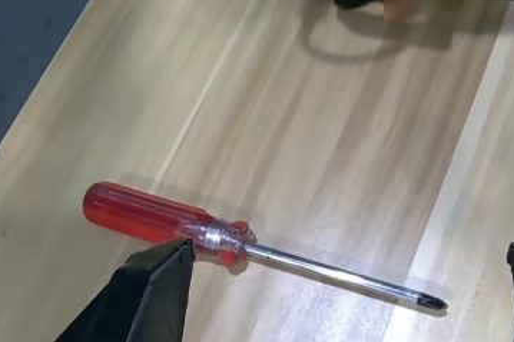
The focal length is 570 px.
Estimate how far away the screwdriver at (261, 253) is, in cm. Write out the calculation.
Real span ≈ 17.7 cm
Endpoints: (84, 194), (435, 311)
Span in the image = √((435 − 84)² + (311 − 194)²) = 370 px
Depth = focal length × real span / span in the image = 570 × 17.7 / 370 = 27.3 cm
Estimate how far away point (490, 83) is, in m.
0.29
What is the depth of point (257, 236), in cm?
27.9
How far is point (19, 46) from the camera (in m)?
0.30
